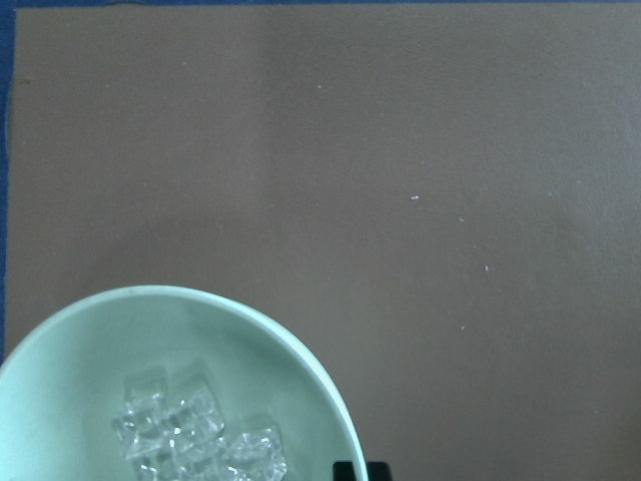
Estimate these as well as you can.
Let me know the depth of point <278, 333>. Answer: 18.5 cm
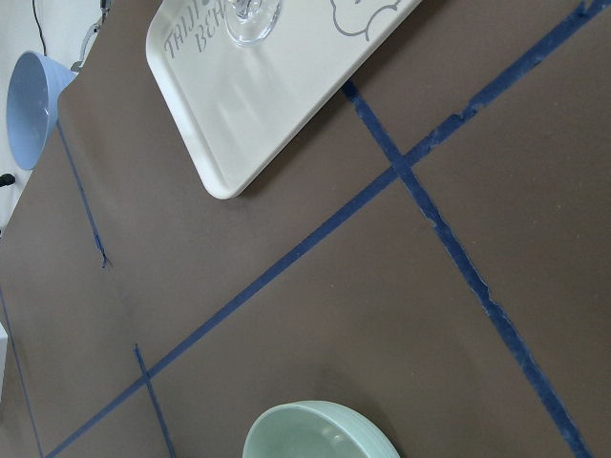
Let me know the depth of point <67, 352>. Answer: 66.1 cm
